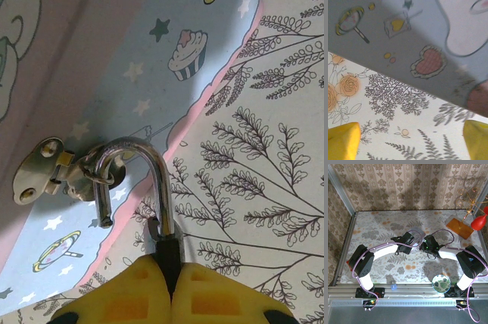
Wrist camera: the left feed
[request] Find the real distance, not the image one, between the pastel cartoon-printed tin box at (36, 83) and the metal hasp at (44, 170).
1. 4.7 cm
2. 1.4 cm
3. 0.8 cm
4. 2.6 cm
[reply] 4
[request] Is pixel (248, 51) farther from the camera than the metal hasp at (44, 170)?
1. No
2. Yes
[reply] 2
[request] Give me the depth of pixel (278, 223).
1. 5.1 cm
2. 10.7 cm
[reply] 2
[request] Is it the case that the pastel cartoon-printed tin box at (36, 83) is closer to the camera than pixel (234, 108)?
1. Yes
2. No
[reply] 1
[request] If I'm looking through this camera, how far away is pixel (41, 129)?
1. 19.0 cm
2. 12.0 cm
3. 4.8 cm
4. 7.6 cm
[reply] 4
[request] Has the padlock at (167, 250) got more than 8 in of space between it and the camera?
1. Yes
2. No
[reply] 2
